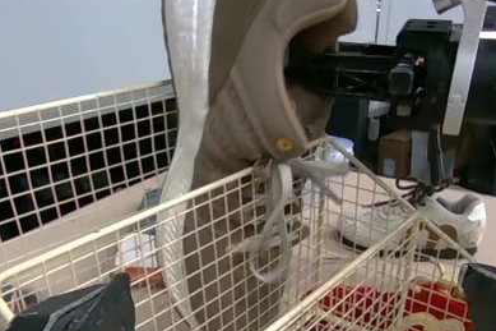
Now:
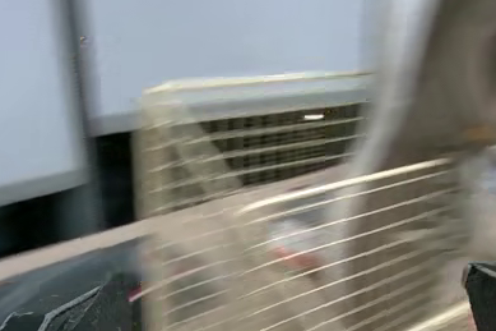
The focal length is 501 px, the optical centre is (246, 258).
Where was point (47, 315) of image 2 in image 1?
on the gripper
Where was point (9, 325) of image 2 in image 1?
on the gripper
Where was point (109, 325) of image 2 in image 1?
on the gripper
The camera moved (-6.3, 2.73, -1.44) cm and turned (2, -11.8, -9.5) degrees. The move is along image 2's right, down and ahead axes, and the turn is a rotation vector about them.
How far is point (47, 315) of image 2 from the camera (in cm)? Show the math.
Match in image 1: it moves with the camera, so can't triangulate
Estimated depth: about 7.2 cm
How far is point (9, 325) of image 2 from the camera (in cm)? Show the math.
Match in image 1: it moves with the camera, so can't triangulate
Estimated depth: about 7.0 cm
